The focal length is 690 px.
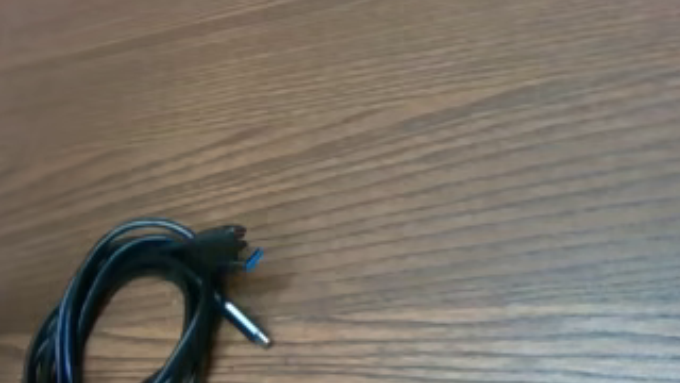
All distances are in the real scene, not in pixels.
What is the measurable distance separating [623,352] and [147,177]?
11.42 inches

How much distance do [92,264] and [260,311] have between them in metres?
0.102

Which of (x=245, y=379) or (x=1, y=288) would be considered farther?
(x=1, y=288)

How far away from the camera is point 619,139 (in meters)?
0.321

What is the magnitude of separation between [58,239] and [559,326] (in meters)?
0.303

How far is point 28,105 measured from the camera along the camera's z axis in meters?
0.511

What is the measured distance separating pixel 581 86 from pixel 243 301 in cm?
20.4

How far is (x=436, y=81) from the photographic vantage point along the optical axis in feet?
1.248

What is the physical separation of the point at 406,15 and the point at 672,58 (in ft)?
0.500

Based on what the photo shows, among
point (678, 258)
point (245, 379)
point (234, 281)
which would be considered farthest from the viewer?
point (234, 281)

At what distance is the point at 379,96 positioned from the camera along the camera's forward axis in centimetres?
39.1

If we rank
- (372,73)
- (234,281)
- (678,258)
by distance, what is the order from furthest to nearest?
(372,73), (234,281), (678,258)

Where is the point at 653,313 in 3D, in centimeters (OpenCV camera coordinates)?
(13.2, 5.1, 27.6)

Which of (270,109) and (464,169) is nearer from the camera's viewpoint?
(464,169)

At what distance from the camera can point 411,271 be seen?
32.9cm

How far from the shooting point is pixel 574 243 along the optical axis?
0.304 meters

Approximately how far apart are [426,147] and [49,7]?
0.354 meters

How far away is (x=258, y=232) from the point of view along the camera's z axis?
1.234 feet

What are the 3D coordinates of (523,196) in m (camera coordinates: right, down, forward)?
(0.088, 0.003, 0.326)

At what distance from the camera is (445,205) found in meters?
0.340

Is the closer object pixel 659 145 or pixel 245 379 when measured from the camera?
pixel 659 145

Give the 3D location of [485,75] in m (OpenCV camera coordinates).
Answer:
(0.078, -0.061, 0.370)

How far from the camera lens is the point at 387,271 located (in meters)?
0.334
